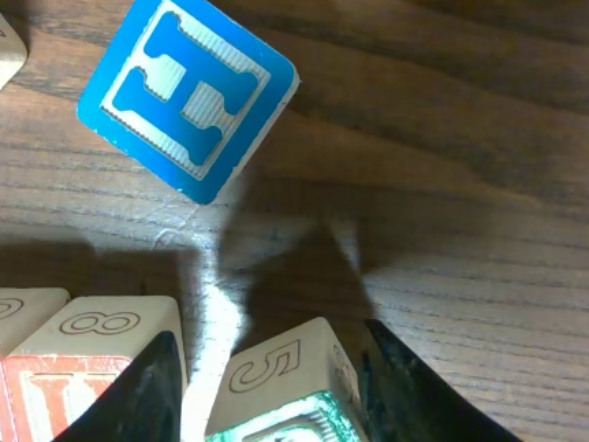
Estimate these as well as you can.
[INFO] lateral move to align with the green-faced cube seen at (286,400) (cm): 0.5 right
